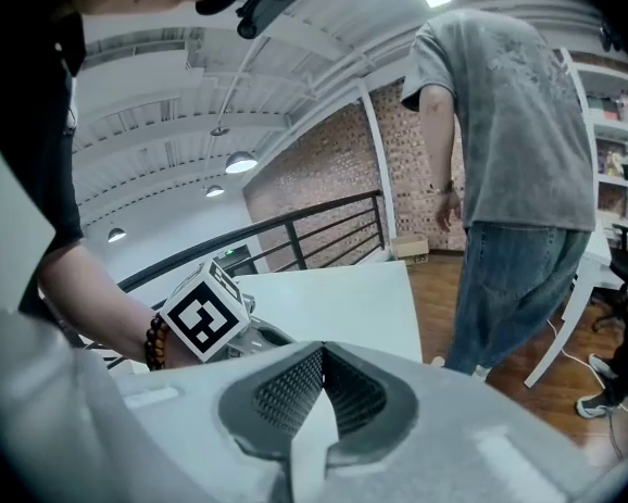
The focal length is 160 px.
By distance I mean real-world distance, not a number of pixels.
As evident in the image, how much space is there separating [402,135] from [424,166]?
498 millimetres

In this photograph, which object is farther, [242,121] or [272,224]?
[242,121]

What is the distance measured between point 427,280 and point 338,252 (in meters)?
2.042

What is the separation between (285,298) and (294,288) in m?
0.055

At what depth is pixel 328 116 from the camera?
234.6cm

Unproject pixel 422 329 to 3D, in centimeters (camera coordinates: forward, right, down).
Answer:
(102.6, 82.0, 59.1)

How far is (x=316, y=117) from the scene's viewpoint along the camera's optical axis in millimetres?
2465

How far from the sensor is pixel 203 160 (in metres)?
3.553

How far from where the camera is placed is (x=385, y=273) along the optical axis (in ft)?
1.465

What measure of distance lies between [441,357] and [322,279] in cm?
100.5

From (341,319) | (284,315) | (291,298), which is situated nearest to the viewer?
(341,319)

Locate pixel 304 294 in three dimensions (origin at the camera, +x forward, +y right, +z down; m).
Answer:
(0.460, -0.027, 0.124)

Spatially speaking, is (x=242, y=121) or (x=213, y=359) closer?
(x=213, y=359)

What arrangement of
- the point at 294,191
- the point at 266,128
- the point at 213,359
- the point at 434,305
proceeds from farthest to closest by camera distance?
1. the point at 294,191
2. the point at 266,128
3. the point at 434,305
4. the point at 213,359

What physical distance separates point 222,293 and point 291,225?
1.266 meters

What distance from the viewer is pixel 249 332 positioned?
185 millimetres

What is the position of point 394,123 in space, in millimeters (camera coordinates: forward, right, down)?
(1709, 1014, -1686)

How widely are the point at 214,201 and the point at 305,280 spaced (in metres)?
6.086

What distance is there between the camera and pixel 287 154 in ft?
11.256

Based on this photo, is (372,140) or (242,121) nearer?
(372,140)

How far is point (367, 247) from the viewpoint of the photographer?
2.759m

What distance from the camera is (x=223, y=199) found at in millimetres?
5420

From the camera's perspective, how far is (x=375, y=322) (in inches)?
11.21
